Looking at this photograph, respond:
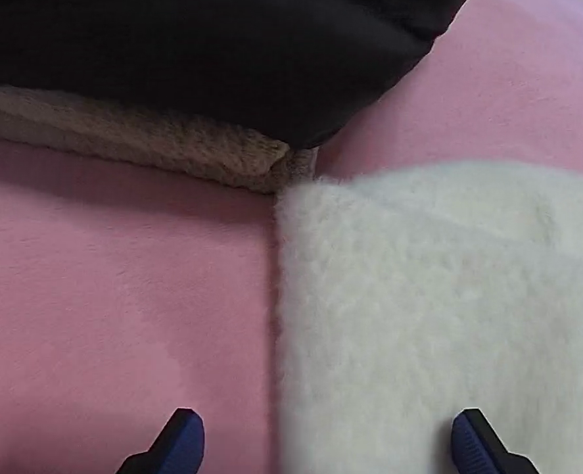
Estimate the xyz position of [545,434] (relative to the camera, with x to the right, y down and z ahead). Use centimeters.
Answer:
(8.6, 6.3, 10.5)

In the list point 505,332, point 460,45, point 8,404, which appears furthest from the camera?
point 460,45

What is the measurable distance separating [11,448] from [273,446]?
86mm

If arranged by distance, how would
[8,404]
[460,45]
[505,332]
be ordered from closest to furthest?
[8,404], [505,332], [460,45]

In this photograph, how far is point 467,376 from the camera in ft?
0.377

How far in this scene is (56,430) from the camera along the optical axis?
0.099 metres

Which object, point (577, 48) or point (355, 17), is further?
point (577, 48)

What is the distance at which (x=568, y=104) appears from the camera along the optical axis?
0.272m

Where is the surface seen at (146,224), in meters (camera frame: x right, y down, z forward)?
(-0.053, -0.006, 0.143)

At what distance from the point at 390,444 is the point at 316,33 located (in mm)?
120

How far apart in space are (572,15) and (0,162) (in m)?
0.841

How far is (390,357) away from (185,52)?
11.1 cm

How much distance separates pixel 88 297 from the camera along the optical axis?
0.124 m

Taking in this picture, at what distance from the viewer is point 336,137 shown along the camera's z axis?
0.189 metres

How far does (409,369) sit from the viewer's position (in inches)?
4.51

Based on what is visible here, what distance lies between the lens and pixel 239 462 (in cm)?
10.4

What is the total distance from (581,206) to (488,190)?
0.063m

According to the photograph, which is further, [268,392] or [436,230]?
[436,230]

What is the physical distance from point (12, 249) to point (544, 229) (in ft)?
0.724

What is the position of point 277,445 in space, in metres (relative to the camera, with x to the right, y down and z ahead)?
(-0.005, 0.061, 0.109)

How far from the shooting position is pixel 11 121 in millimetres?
143

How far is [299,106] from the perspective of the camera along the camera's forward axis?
0.397 ft
